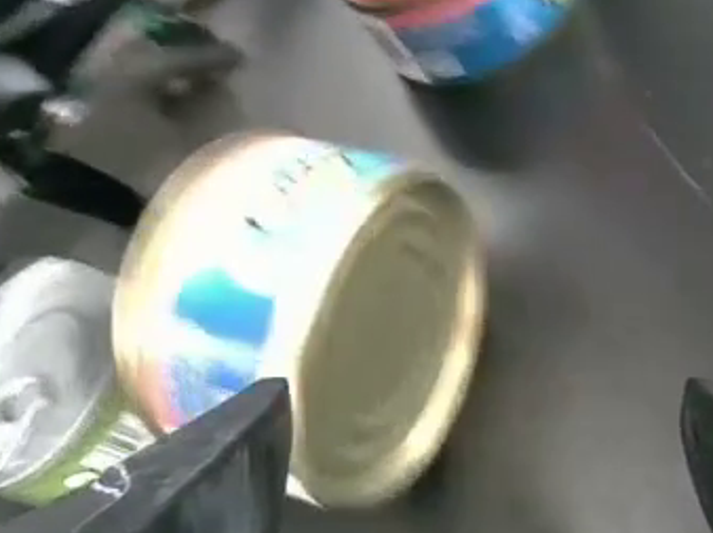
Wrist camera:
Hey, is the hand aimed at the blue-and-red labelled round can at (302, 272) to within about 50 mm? Yes
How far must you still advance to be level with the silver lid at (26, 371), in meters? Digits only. 0.108
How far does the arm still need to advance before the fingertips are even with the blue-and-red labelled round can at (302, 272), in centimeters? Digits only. 3.3
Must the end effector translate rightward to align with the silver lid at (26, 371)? No
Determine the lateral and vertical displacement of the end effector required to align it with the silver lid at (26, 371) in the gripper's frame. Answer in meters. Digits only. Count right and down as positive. (-0.148, 0.048)
